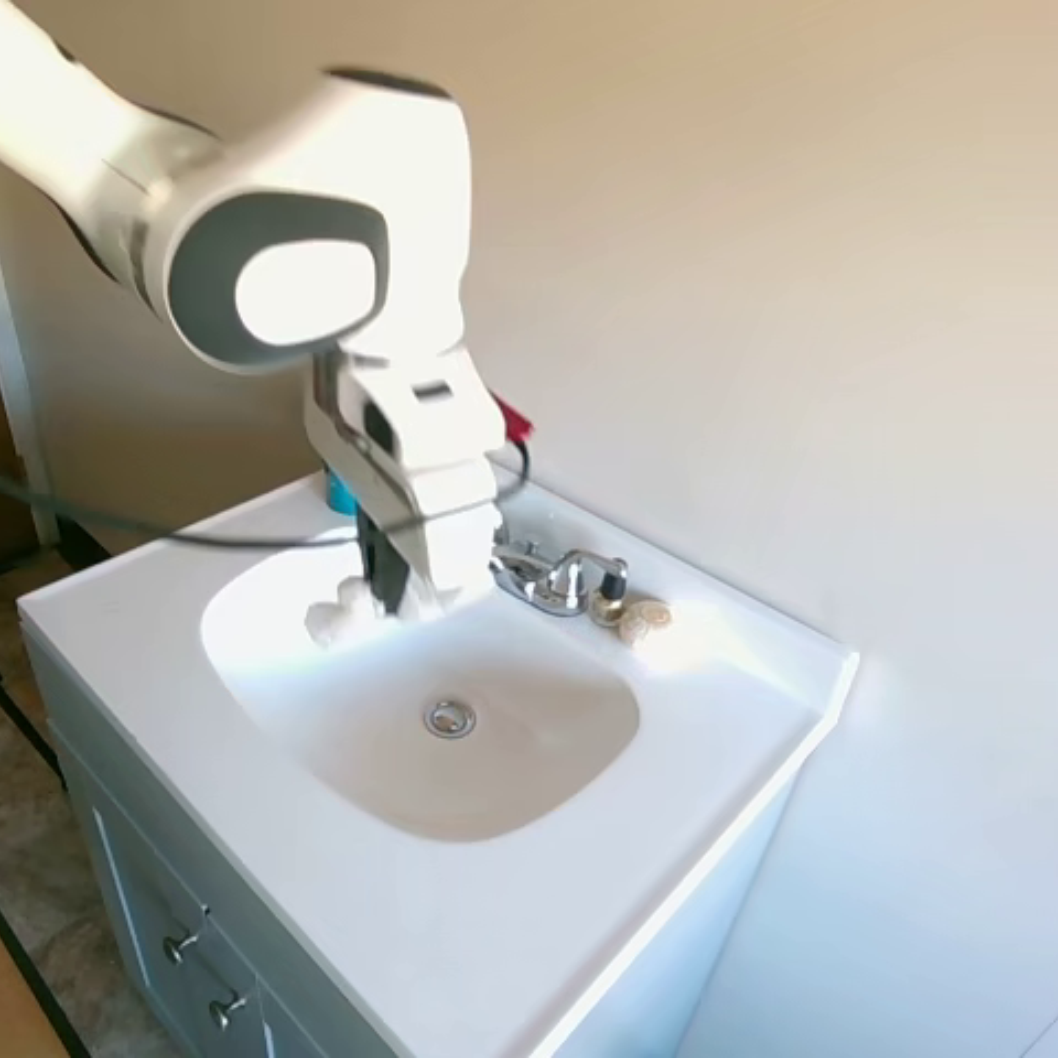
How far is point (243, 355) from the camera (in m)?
0.402
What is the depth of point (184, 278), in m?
0.376
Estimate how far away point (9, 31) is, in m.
0.377
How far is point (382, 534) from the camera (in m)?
0.561
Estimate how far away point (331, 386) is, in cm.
48.9
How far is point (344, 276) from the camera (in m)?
0.398
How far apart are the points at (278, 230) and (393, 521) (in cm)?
19.8
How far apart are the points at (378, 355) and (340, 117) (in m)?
0.119
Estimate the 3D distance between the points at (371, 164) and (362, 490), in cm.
21.1
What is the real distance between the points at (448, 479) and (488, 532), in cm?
4.4
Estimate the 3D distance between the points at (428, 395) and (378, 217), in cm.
10.0
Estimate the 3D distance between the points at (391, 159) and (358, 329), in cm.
8.0
